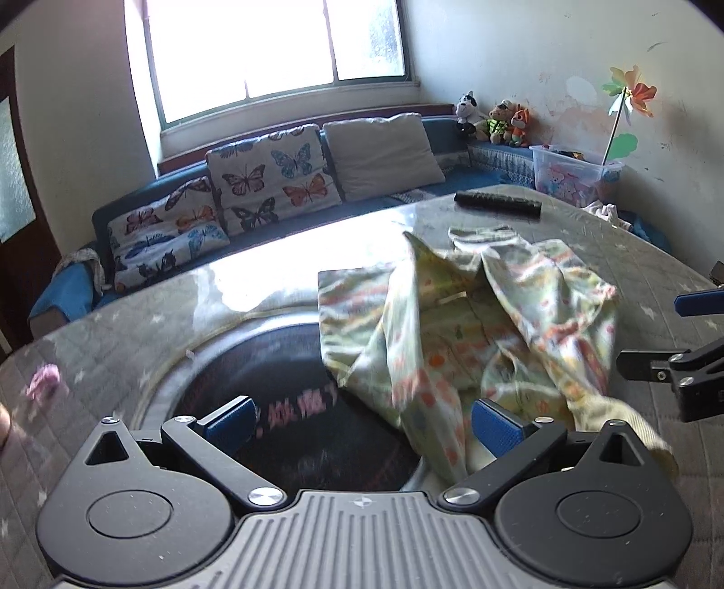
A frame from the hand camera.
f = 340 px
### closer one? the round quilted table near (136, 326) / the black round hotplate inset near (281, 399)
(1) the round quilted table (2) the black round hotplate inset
2

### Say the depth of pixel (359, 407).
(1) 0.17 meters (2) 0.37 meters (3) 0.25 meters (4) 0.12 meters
3

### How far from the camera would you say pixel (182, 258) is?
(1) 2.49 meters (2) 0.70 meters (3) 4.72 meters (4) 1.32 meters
4

